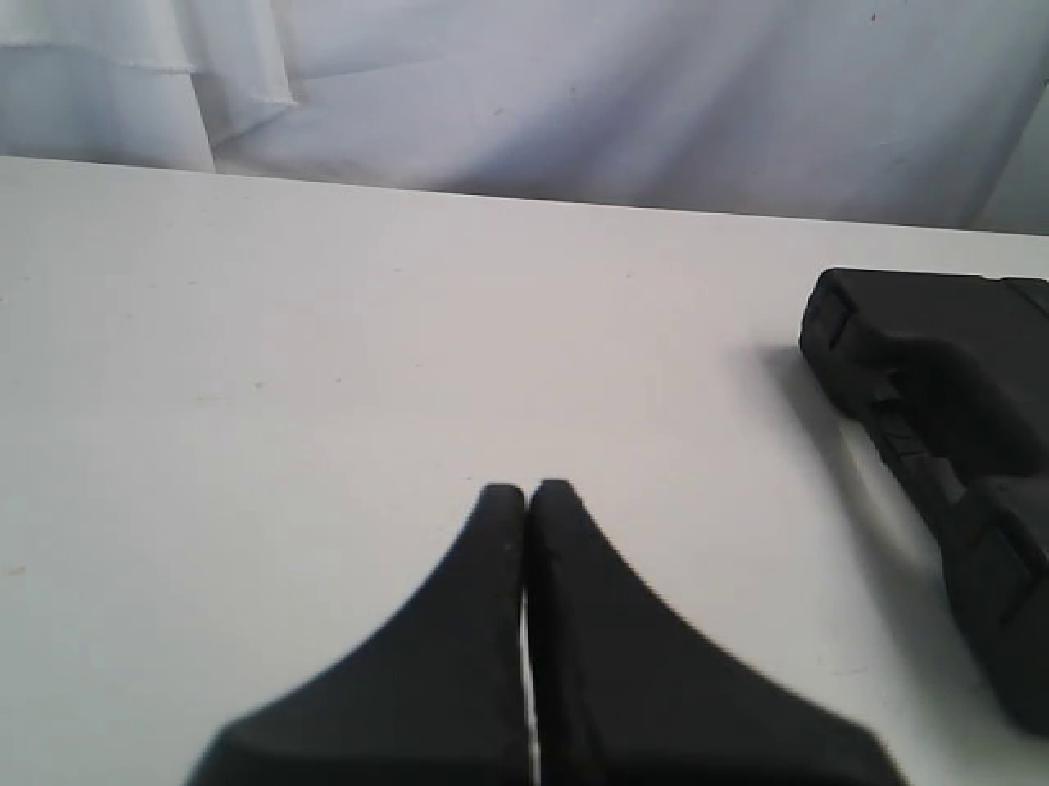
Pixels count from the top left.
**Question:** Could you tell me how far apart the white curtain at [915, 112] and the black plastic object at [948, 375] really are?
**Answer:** roughly 0.520 meters

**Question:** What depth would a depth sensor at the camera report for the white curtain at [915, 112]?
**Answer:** 0.819 meters.

